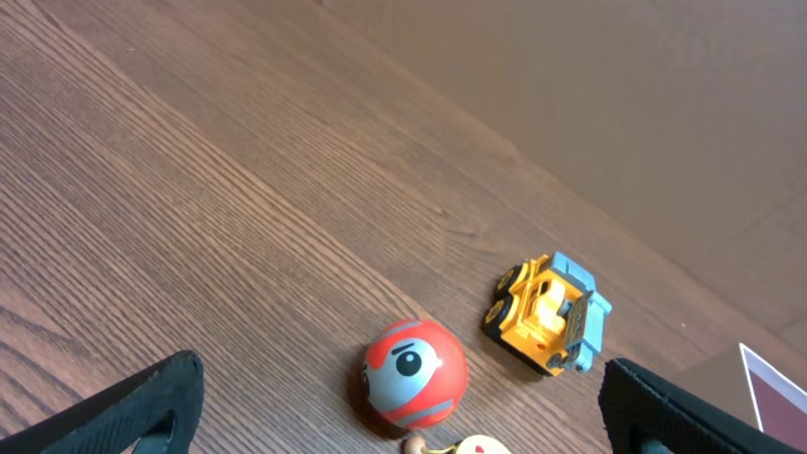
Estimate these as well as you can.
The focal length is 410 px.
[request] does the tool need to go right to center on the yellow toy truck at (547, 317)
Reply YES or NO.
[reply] YES.
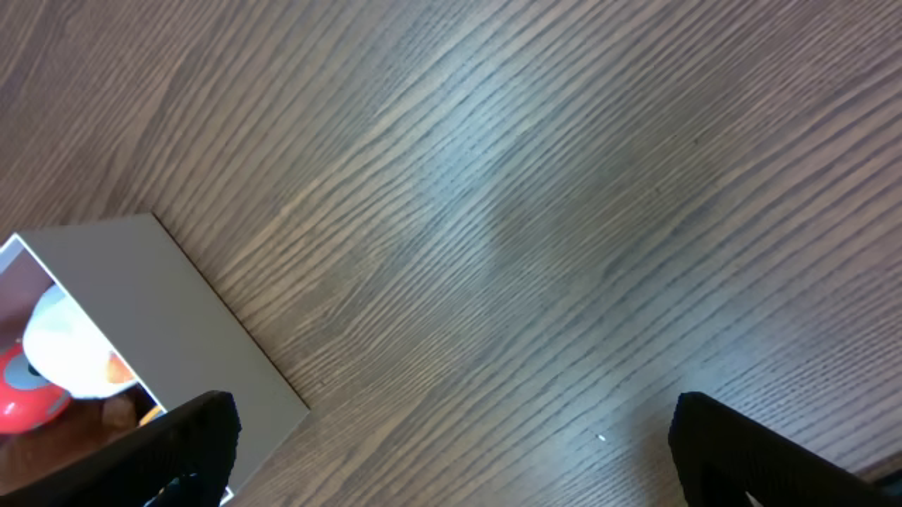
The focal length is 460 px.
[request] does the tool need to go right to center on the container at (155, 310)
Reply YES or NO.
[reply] NO.
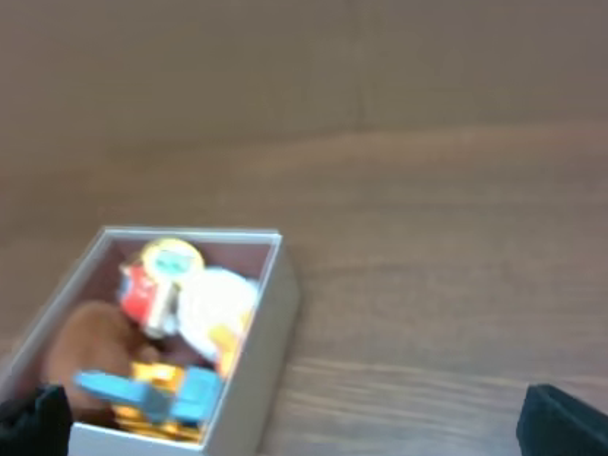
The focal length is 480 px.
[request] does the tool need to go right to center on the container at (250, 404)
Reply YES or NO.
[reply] NO.
